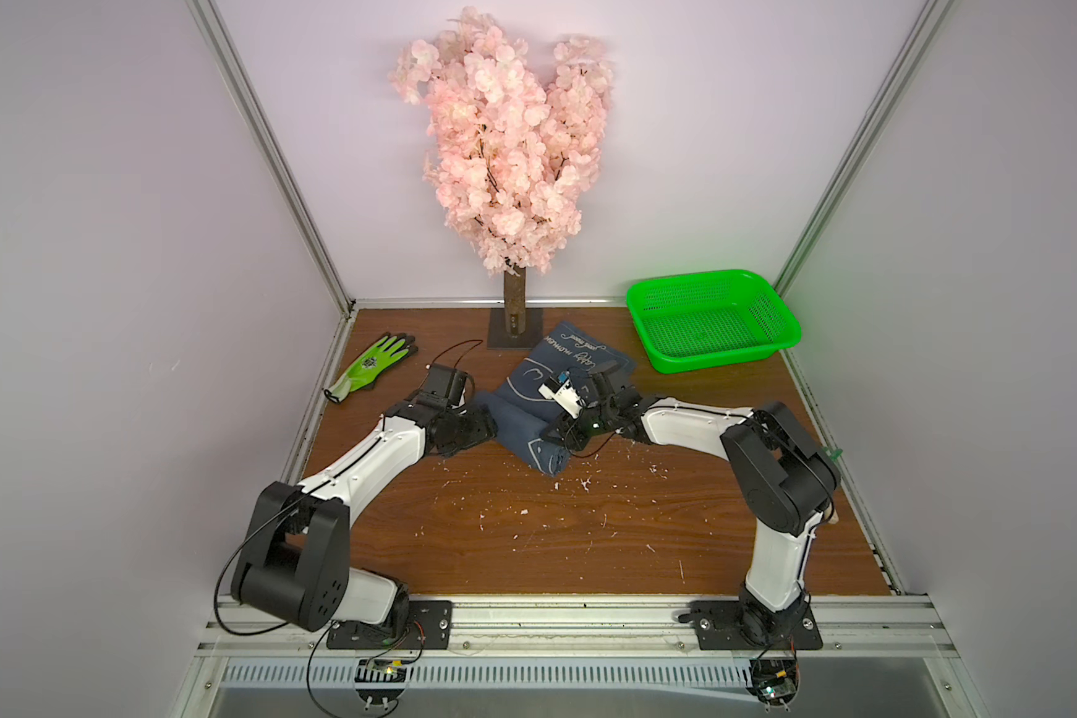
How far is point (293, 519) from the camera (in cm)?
47.5
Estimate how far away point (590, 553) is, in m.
0.823
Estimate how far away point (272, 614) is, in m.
0.435
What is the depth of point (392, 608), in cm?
65.3
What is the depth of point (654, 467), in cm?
93.1
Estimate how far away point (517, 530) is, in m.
0.854
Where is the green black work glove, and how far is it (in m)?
(393, 347), 1.115 m
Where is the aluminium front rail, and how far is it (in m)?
(645, 628), 0.760 m
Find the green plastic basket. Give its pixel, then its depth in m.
(715, 319), 1.189 m
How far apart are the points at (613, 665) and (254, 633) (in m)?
0.541
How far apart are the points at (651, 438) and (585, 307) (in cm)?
60.3
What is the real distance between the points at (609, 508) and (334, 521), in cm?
58.2
